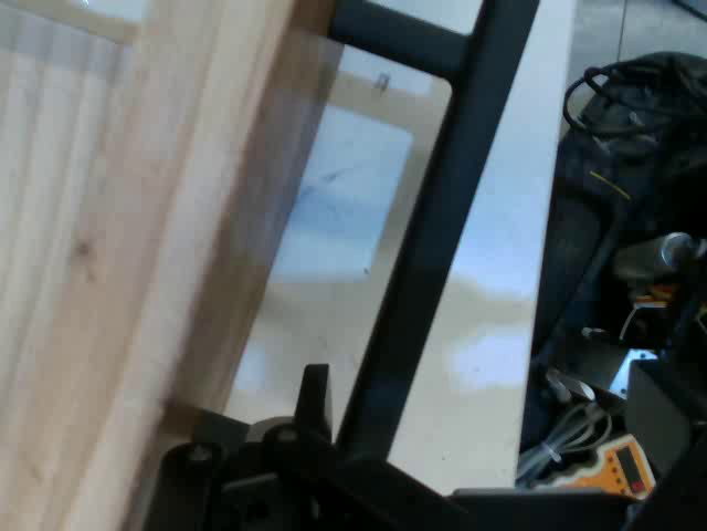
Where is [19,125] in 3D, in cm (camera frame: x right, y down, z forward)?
(-11.8, -4.9, 23.8)

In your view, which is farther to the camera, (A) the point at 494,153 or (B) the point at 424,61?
(A) the point at 494,153

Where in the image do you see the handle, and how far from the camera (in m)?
(430, 256), 0.178 m

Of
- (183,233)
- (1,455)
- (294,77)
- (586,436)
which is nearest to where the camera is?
(183,233)

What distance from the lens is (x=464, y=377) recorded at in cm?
25.1

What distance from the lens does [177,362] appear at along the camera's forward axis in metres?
0.15

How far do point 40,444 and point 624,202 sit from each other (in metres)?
0.61

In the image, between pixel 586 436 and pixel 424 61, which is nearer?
pixel 424 61

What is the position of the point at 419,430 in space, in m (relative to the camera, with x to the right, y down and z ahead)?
(0.024, 0.062, 0.250)

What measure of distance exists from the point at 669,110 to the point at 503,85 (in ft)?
1.75

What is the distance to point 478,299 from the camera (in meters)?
0.25

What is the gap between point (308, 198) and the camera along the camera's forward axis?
0.25 meters

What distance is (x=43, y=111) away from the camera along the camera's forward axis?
0.24m

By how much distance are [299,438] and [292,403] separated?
0.13 metres

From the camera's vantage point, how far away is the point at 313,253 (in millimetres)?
252

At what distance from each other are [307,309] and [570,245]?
0.46 meters

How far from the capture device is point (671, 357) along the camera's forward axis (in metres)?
0.52

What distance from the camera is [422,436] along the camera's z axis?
25.0 centimetres
